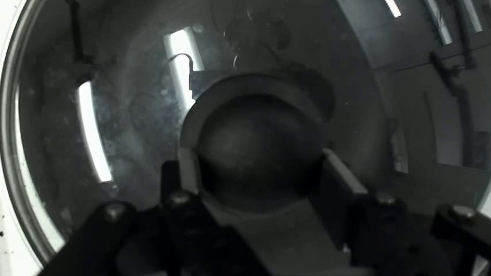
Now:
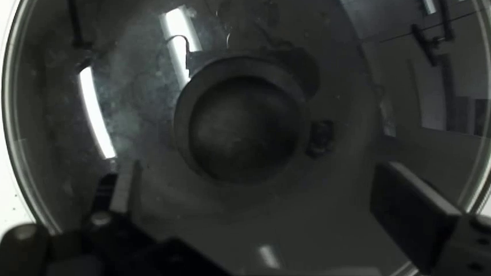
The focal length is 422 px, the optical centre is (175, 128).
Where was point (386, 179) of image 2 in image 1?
on the gripper
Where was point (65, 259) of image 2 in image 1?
on the gripper
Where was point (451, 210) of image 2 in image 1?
on the gripper
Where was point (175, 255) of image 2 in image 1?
on the gripper
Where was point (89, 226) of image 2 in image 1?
on the gripper
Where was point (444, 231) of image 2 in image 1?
on the gripper
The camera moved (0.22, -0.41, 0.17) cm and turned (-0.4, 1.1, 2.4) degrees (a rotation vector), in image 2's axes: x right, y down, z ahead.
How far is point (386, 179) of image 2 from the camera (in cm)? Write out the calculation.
Match in image 1: it moves with the camera, so can't triangulate
Depth: about 15.1 cm
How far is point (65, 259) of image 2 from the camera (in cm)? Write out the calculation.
Match in image 1: it moves with the camera, so can't triangulate
Depth: about 11.1 cm
